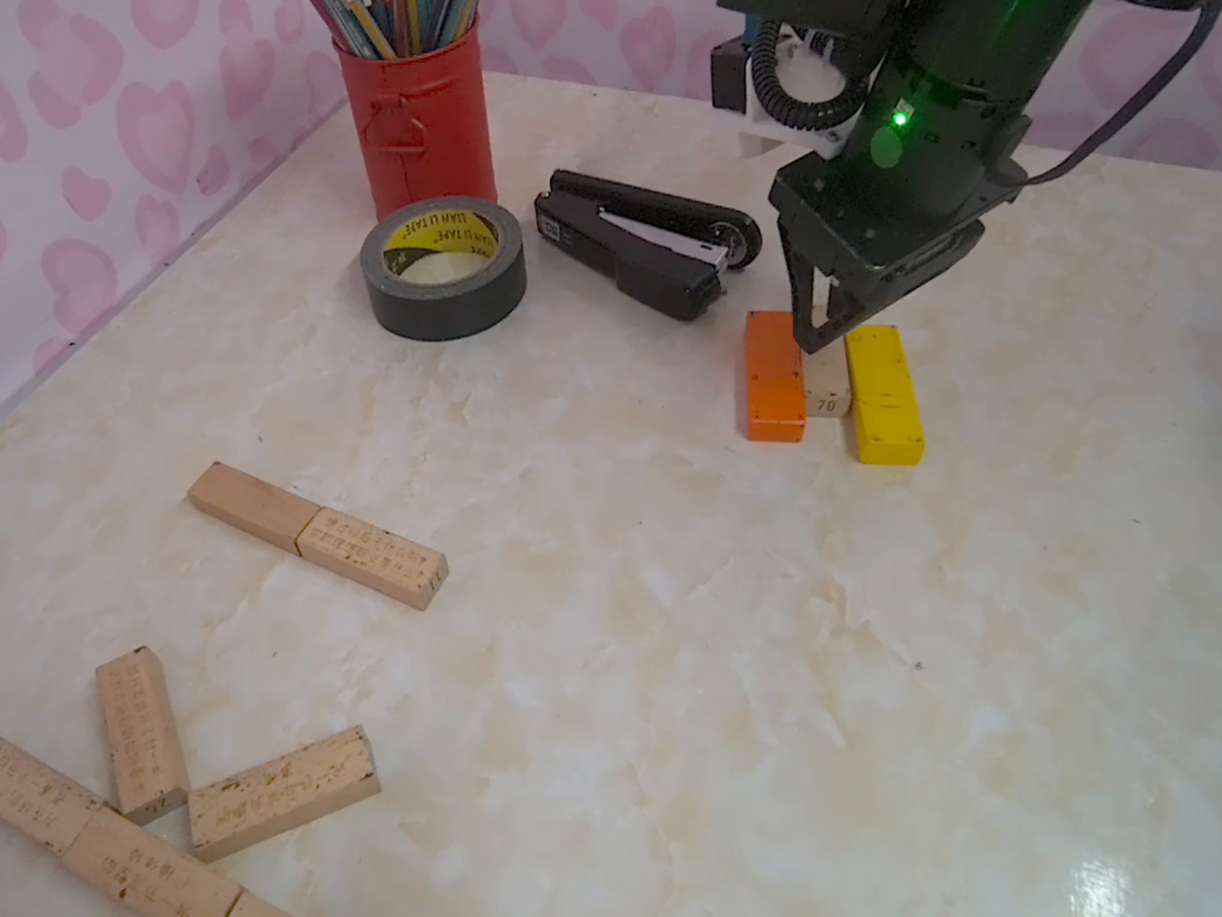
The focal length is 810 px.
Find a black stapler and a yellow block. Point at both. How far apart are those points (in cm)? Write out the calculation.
Black stapler: pixel (609, 221), depth ≈ 51.1 cm
Yellow block: pixel (889, 430), depth ≈ 41.0 cm
Offset across the image ≈ 19.2 cm
Depth offset = 51.1 - 41.0 = 10.1 cm
Distance = √(offset across the image² + depth offset²) = √(19.2² + 10.1²) = 21.7 cm
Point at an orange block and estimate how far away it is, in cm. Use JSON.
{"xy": [776, 365], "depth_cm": 44.3}
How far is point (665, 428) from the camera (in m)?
0.447
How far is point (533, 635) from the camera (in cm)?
37.9
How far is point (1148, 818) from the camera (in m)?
0.309
